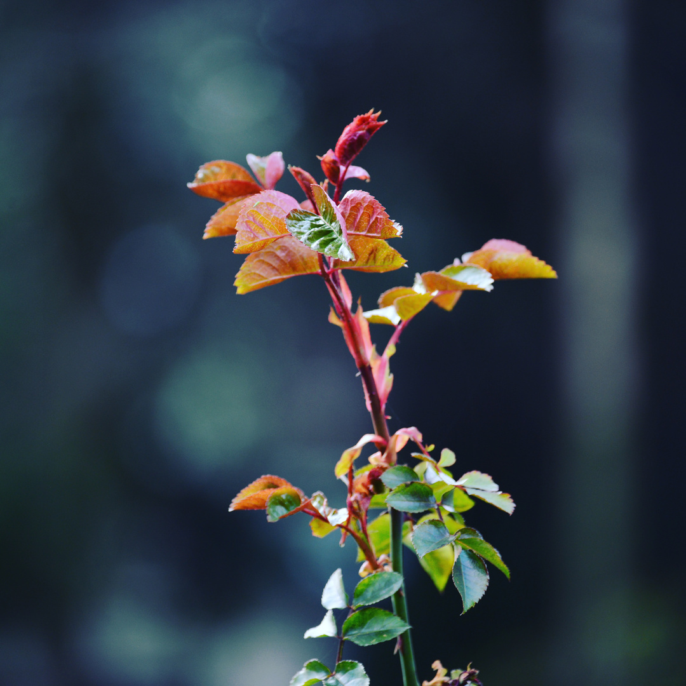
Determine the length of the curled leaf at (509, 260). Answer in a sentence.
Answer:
The actual length of the curled leaf at (509, 260) is close to 0.032 metres.
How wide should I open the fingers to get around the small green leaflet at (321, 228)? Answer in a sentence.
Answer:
Measured across, the small green leaflet at (321, 228) comes to 0.012 metres.
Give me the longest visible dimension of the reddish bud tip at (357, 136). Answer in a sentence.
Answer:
In the real world, the longest dimension of the reddish bud tip at (357, 136) is about 0.018 metres.
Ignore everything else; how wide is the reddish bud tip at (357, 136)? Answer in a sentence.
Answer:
The estimated width of the reddish bud tip at (357, 136) is 0.008 metres.
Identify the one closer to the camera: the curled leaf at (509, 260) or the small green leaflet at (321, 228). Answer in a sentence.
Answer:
Weighing the curled leaf at (509, 260) against the small green leaflet at (321, 228) for camera distance, the nearer is the small green leaflet.
